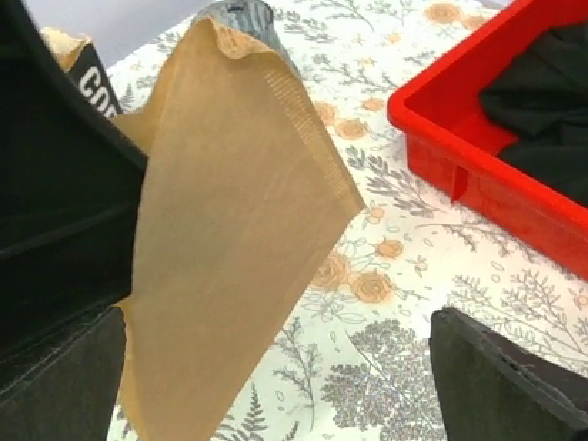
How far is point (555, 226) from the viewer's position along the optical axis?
438mm

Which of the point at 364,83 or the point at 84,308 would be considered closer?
the point at 84,308

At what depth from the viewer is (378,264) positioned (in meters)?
0.489

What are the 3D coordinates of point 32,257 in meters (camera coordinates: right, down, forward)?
(-0.056, 0.008, 0.129)

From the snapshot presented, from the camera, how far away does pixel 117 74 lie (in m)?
0.691

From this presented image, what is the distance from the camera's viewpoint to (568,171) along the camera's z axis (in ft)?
1.601

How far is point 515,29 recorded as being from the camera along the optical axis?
55.0 cm

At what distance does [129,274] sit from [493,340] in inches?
3.39

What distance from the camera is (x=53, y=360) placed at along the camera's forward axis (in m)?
0.104

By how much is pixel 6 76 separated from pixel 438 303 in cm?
39.7

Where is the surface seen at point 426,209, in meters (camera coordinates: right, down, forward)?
(0.110, -0.009, 0.519)

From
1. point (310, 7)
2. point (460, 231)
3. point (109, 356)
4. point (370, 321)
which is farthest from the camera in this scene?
point (310, 7)

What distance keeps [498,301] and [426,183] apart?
12.7 centimetres

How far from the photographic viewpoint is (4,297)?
0.424 ft

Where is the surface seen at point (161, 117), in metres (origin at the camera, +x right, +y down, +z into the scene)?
(-0.030, -0.023, 0.141)

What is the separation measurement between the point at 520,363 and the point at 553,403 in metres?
0.019

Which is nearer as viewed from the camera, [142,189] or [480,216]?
[142,189]

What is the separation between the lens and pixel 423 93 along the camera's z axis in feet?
1.651

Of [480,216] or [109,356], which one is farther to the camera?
[480,216]

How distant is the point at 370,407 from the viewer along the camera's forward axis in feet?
1.371

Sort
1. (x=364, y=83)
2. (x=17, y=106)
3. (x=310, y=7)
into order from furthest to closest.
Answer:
1. (x=310, y=7)
2. (x=364, y=83)
3. (x=17, y=106)

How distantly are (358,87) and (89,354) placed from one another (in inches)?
21.24

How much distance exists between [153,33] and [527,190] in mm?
536
